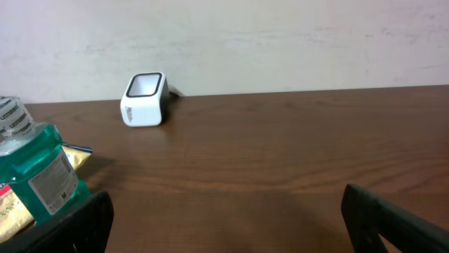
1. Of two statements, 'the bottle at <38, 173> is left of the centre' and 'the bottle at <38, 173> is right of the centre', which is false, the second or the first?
the second
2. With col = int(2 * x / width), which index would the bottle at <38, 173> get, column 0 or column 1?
column 0
